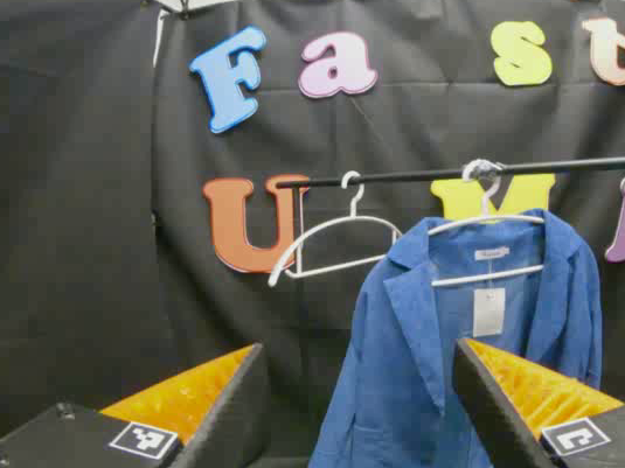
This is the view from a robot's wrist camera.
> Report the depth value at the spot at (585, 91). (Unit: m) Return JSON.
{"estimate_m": 0.726}
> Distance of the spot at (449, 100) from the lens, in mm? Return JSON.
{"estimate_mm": 852}
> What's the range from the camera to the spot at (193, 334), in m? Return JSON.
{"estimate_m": 1.073}
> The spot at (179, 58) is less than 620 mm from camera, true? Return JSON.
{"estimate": false}
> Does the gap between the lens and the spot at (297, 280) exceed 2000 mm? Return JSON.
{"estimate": false}
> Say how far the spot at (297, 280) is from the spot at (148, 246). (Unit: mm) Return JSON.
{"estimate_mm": 441}
